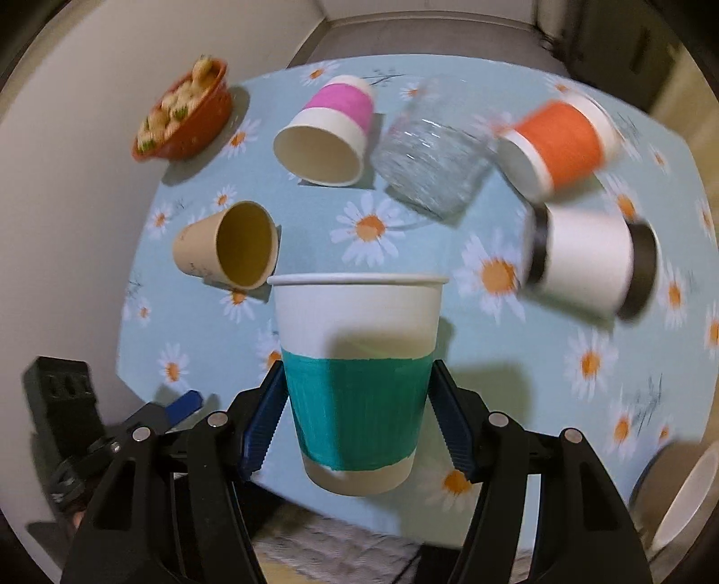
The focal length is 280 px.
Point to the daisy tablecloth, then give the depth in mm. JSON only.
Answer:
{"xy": [562, 382], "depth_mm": 153}

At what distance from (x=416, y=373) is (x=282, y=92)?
0.369 m

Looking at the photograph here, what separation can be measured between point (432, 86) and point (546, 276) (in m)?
0.146

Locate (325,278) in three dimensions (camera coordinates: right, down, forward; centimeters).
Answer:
(-0.9, -0.6, 8.1)

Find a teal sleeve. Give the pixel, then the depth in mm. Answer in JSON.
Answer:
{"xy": [355, 382], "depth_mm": 86}

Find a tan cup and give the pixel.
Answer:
(229, 247)

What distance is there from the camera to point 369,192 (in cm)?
21.9

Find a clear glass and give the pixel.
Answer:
[432,153]

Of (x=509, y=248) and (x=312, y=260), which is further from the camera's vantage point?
(x=312, y=260)

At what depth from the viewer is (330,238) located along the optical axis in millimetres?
223

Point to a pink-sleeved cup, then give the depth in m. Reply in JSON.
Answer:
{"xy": [328, 135], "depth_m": 0.166}

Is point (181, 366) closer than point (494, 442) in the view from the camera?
No

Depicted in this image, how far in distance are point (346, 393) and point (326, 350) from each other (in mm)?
16

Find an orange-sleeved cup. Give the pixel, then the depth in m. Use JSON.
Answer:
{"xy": [557, 148], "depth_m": 0.127}

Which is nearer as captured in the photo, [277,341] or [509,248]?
[509,248]

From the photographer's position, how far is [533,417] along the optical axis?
156mm

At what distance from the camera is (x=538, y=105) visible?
0.183 metres

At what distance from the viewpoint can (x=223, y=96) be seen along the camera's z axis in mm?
259

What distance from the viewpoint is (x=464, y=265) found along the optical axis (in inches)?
7.44

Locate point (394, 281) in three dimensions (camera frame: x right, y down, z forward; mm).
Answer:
(12, -5, 84)

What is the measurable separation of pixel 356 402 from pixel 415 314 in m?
0.035

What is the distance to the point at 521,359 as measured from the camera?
0.546 ft

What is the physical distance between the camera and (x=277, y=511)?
1.278 feet
